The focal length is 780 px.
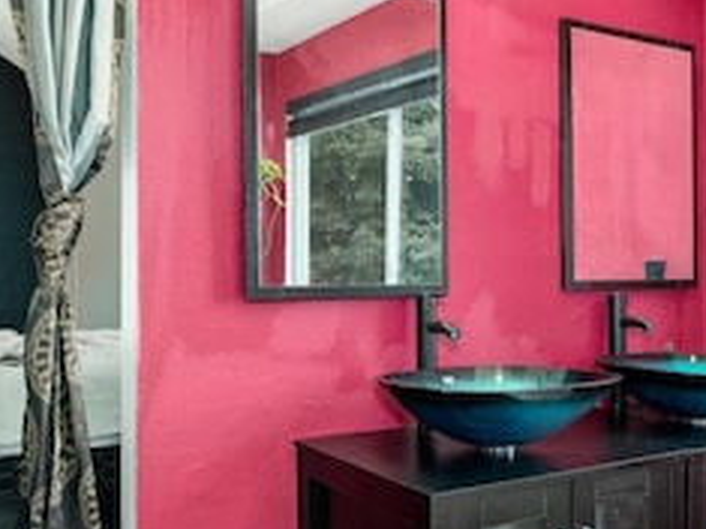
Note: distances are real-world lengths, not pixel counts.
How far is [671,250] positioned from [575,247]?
40 centimetres

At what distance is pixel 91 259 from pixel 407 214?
2.27 metres

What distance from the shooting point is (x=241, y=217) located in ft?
5.77

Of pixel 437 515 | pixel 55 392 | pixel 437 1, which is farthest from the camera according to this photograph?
pixel 437 1

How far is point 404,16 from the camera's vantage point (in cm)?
198

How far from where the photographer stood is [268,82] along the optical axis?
5.87 ft

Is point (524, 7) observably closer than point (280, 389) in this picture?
No

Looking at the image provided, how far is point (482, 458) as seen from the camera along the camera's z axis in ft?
5.23

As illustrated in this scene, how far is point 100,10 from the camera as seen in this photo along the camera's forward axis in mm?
1697

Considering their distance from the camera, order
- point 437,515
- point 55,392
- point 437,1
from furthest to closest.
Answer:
point 437,1 > point 55,392 > point 437,515

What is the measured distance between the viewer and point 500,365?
2.08 m

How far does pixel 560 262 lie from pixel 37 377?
137 centimetres

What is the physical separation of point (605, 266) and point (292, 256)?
0.99 metres

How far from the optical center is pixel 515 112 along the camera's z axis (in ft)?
7.01

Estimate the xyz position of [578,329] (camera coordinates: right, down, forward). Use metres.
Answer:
(0.66, 0.19, 2.23)

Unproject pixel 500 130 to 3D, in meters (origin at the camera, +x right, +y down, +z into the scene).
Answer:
(0.41, -0.36, 2.11)

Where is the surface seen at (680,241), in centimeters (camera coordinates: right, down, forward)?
(104, -7, 241)

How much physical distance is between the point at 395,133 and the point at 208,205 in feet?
1.72

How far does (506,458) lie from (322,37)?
1.05 metres

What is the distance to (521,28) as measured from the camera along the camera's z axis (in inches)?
85.1

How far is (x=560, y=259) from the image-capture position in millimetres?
2197

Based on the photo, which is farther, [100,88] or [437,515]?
[100,88]
